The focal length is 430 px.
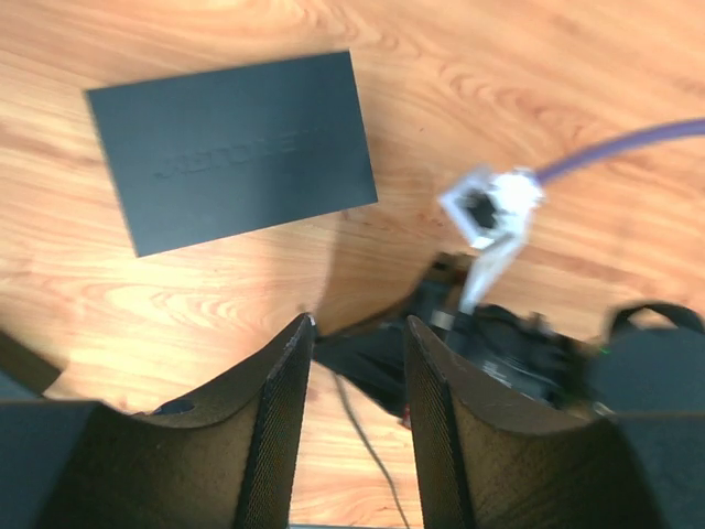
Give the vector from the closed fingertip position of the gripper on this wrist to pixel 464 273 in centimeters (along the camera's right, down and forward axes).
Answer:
(6.2, -1.7, 10.2)

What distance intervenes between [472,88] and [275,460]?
0.999 ft

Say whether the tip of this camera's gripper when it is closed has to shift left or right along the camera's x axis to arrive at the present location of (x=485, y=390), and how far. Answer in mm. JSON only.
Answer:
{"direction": "right", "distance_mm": 27}

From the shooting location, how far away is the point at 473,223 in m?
0.224

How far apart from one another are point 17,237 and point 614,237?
1.488 ft

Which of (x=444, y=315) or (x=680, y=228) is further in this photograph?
(x=680, y=228)

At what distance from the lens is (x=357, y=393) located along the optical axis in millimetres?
345

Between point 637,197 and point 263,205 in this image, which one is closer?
point 263,205

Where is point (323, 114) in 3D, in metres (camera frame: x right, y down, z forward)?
(-0.023, -0.098, 0.273)

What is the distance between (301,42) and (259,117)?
0.065 metres

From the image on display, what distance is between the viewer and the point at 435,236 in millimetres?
335

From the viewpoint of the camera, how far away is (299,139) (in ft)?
0.893

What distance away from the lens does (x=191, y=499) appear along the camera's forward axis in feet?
0.178

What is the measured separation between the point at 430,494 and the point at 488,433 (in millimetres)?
51

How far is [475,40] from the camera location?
1.028 feet

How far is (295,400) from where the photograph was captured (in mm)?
117

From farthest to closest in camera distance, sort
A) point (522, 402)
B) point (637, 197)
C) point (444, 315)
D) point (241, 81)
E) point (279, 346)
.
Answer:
point (637, 197)
point (241, 81)
point (444, 315)
point (279, 346)
point (522, 402)

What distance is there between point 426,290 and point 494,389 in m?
0.155

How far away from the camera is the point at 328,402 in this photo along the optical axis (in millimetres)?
340

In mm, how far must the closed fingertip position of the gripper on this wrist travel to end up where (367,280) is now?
180

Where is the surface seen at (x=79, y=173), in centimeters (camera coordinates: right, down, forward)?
(-17.6, -5.9, 26.7)

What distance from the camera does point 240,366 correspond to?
0.324ft

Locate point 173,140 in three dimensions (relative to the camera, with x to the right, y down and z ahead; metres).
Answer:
(-0.111, -0.076, 0.254)

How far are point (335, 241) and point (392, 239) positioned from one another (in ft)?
0.145

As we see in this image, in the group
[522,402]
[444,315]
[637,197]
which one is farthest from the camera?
[637,197]

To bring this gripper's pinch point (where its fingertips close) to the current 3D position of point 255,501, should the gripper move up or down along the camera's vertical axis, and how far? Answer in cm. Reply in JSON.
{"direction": "down", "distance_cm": 2.1}

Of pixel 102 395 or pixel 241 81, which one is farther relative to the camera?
pixel 102 395
